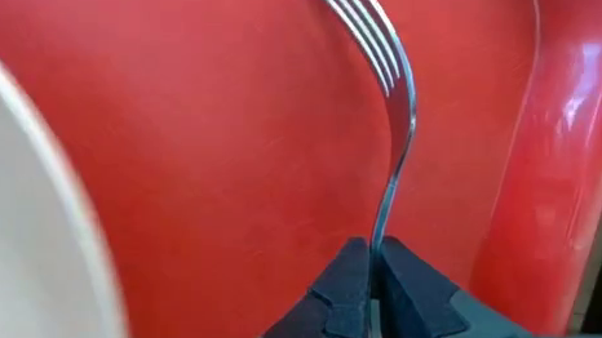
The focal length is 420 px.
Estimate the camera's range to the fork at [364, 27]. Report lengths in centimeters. The camera is separated from the fork at [364, 27] by 12.2 centimeters.
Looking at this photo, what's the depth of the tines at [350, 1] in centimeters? Along the camera's viewing axis, the tines at [350, 1] is 12.2 centimeters out.
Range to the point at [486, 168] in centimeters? Measured from the camera, the point at [486, 168] is 13.1 centimeters away.
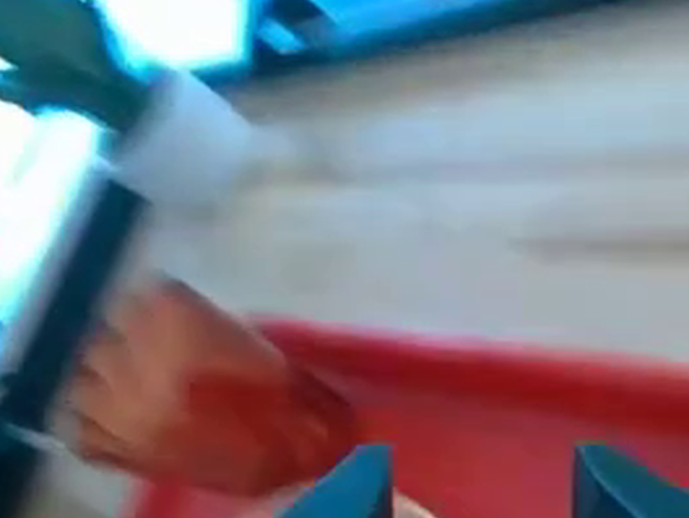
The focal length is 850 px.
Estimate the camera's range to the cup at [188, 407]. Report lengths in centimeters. The camera is separated from the cup at [188, 407] by 37.4 centimeters.
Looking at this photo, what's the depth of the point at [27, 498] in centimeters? Along the camera's viewing axis, the point at [27, 498] is 64.3 centimeters out.
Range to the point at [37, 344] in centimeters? Measured from the camera, the point at [37, 344] is 70.1 centimeters away.
